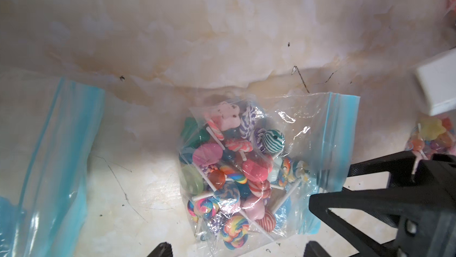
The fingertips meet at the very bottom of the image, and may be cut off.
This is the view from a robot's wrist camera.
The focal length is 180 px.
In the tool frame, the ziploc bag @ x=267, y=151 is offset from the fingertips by 2.8 cm to the right, 1.8 cm up and 7.7 cm forward.
